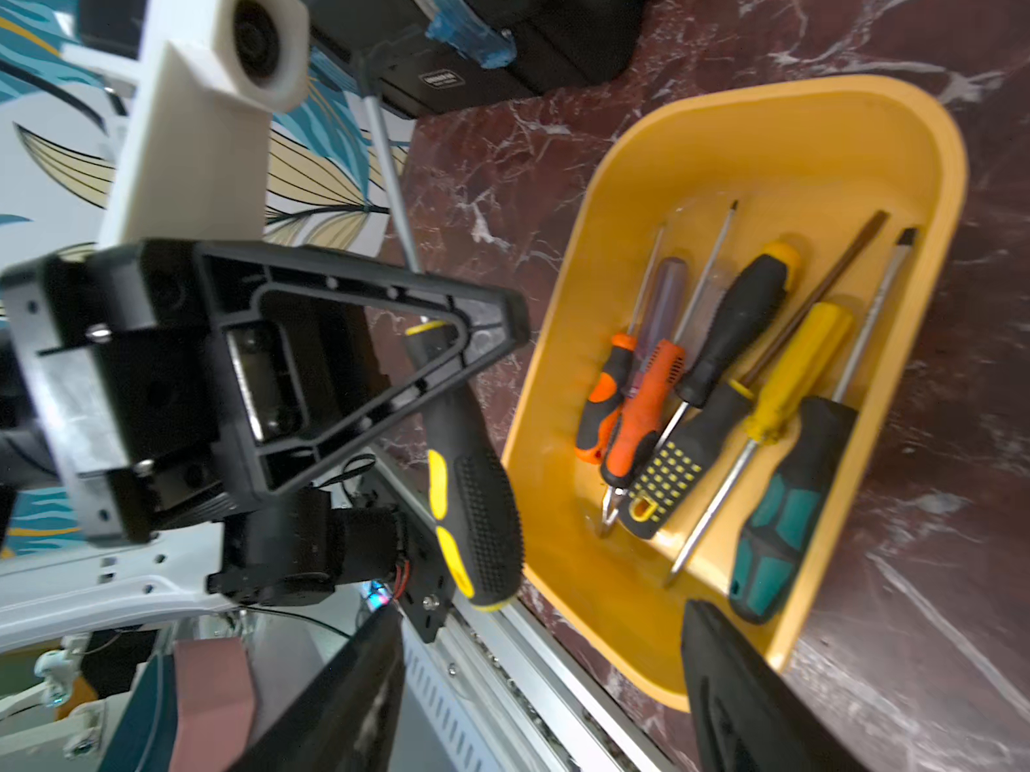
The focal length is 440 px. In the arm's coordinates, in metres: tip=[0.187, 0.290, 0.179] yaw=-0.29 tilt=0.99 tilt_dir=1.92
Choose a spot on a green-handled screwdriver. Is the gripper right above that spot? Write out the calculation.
Green-handled screwdriver: pixel (786, 523)
Going straight down, the gripper lands at: (753, 567)
Error right in the image ≈ 0.016 m
Error up in the image ≈ 0.017 m
Image right, in the arm's axes = (cos(yaw), sin(yaw)) = (cos(-0.29), sin(-0.29)) = (0.958, -0.286)
Image up, in the arm's axes = (-sin(yaw), cos(yaw)) = (0.286, 0.958)
Move = error right * image right + error up * image up = 0.016 * (0.958, -0.286) + 0.017 * (0.286, 0.958) = (0.020, 0.012) m
Goal = tip + move = (0.187, 0.290) + (0.020, 0.012) = (0.207, 0.302) m
Distance to move = sqrt(0.020^2 + 0.012^2) = 0.023 m
Lined up (within 0.02 m)? 0.023 >= 0.02, so no
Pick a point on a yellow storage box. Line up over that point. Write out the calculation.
Yellow storage box: pixel (949, 162)
Going straight down, the gripper lands at: (753, 567)
Error right in the image ≈ 0.088 m
Error up in the image ≈ 0.125 m
Image right, in the arm's axes = (cos(yaw), sin(yaw)) = (cos(-0.29), sin(-0.29)) = (0.958, -0.286)
Image up, in the arm's axes = (-sin(yaw), cos(yaw)) = (0.286, 0.958)
Move = error right * image right + error up * image up = 0.088 * (0.958, -0.286) + 0.125 * (0.286, 0.958) = (0.120, 0.095) m
Goal = tip + move = (0.187, 0.290) + (0.120, 0.095) = (0.307, 0.385) m
Distance to move = sqrt(0.120^2 + 0.095^2) = 0.153 m
Lined up before the move (within 0.02 m)? 0.153 >= 0.02, so no
